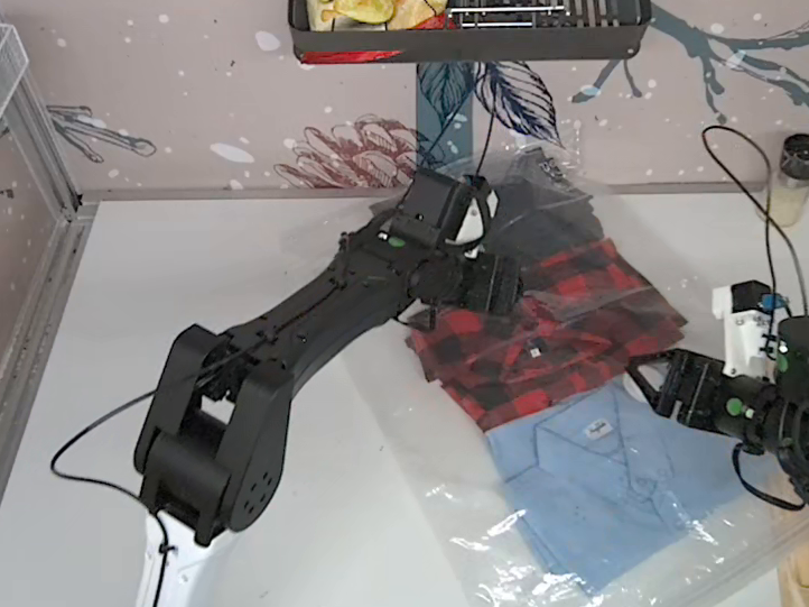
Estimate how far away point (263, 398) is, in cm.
55.7
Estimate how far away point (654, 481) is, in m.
0.912
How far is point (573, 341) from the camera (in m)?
1.028
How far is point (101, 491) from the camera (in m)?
0.576
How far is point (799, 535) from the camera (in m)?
0.872
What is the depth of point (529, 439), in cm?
95.3
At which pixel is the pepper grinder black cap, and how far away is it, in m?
(802, 157), 1.116 m
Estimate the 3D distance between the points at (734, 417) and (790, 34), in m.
0.637
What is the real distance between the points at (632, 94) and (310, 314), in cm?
73.8
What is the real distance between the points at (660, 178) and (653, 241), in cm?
14.9
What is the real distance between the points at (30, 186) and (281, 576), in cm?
69.7
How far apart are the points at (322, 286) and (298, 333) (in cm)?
6.8
